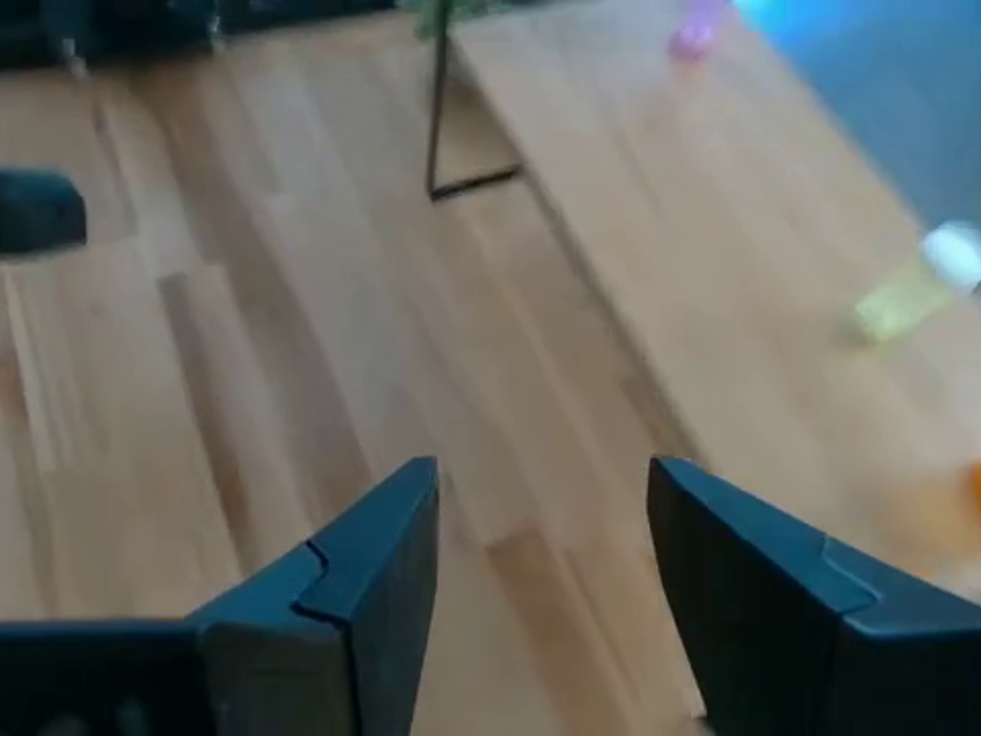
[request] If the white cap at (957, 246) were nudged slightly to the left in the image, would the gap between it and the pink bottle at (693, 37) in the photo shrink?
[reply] yes
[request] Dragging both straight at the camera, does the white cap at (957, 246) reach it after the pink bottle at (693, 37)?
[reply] no
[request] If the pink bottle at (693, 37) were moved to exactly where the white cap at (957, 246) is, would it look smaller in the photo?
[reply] no
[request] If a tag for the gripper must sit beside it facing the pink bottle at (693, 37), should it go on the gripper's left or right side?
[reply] right
